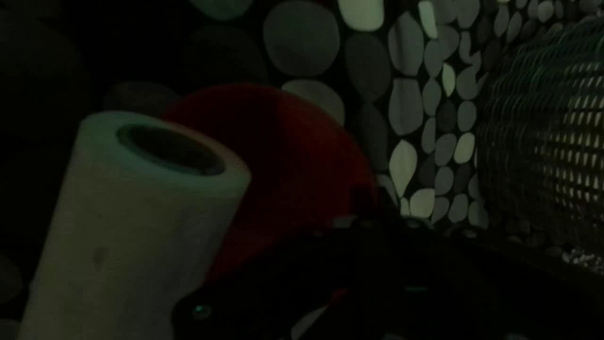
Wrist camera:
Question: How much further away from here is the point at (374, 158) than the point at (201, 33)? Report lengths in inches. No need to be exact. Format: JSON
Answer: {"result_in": 3}

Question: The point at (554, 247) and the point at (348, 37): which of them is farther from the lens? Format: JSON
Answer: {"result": "point at (554, 247)"}

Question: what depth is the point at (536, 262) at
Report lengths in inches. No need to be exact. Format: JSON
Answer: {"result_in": 4}

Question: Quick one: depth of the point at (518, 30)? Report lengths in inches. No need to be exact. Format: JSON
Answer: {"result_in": 13}

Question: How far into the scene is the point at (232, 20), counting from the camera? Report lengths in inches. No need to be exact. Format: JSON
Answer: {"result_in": 7}

